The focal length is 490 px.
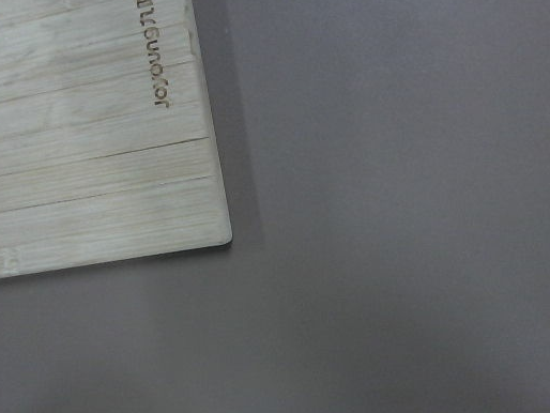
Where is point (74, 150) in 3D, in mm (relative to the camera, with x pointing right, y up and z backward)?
(-123, 34, -303)

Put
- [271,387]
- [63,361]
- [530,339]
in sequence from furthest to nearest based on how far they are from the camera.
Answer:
[63,361] → [271,387] → [530,339]

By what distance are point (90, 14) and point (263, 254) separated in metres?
0.177

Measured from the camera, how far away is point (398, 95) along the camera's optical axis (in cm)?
28.6

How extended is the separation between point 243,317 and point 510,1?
24.1cm

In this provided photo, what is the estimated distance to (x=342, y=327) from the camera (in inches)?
11.91

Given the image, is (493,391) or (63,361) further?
(63,361)

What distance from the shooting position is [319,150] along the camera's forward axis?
0.296 metres

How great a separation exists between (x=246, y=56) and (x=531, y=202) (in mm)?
186

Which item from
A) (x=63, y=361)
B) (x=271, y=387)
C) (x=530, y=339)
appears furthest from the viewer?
(x=63, y=361)

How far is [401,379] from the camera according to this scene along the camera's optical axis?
299mm

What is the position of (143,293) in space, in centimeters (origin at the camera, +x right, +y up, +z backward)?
(-8.5, -5.7, -32.2)

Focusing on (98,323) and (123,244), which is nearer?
(123,244)

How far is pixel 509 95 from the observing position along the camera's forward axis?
27.6cm

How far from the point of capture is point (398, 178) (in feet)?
0.952

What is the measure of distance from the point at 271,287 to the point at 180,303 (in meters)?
0.061

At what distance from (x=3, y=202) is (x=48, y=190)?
0.107ft

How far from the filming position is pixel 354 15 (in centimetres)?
28.7

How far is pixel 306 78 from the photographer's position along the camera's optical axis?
0.294 metres

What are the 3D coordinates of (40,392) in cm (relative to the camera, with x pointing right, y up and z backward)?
(-16.1, -12.8, -34.1)

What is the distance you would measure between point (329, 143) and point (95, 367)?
0.214 metres

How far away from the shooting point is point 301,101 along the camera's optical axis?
0.296m

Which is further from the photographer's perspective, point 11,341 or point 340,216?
point 11,341
